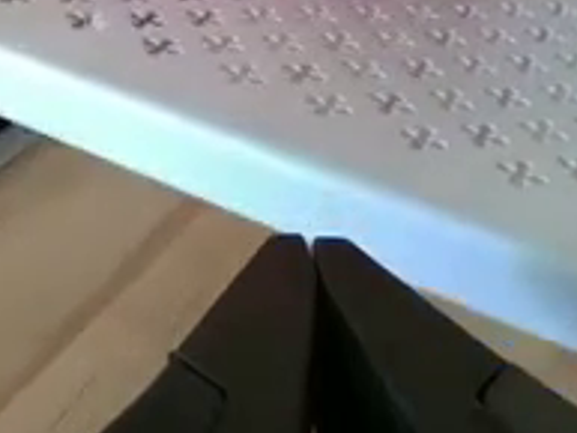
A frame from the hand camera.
Report the depth value at the spot at pixel (279, 374). Answer in centimeters.
Answer: 7.4 cm
Tell me if the spot at pixel (109, 177) is nearer to the camera than 60 cm. Write 1 for yes and 0 for no.
Answer: 1
Which one is deeper in the image, the spot at pixel (432, 425) or the spot at pixel (321, 40)?
Answer: the spot at pixel (321, 40)
I want to know how far the spot at pixel (330, 332) is from the camera. Answer in centimeters.
Answer: 8.9 cm
How far apart are the spot at pixel (321, 40) and the spot at pixel (330, 332) in real space, point to point (centimeters)?
Answer: 10.5 cm
What depth does the camera see the spot at pixel (249, 332) at (centimeters)?
Answer: 8.1 cm
